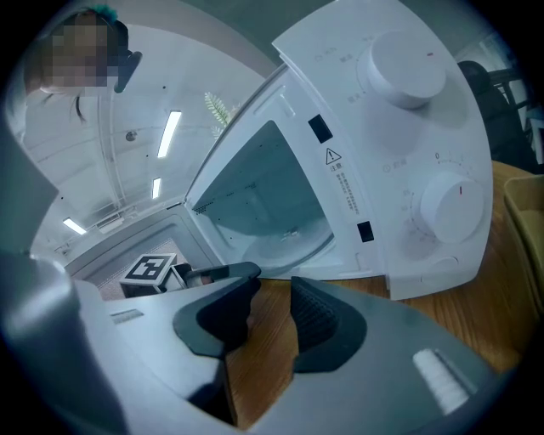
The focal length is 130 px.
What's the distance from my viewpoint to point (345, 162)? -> I'd estimate 9 centimeters.
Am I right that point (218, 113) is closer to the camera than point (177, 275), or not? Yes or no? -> No
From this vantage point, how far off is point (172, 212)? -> Roughly 25 centimeters from the viewpoint.
